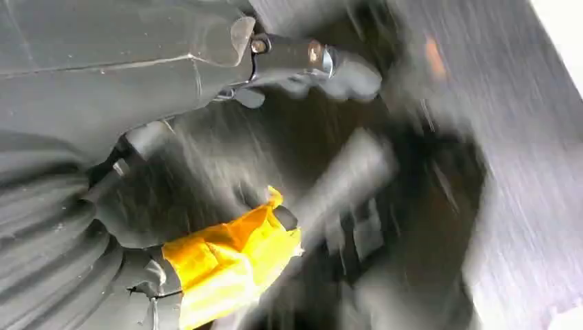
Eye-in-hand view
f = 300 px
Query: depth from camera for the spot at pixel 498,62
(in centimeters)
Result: 43.5 centimeters
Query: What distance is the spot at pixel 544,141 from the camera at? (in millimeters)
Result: 462 millimeters
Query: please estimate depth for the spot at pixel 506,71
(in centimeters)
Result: 43.8 centimeters
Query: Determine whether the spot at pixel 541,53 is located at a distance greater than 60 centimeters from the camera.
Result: nope
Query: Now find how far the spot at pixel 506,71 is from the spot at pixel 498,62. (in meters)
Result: 0.018 meters
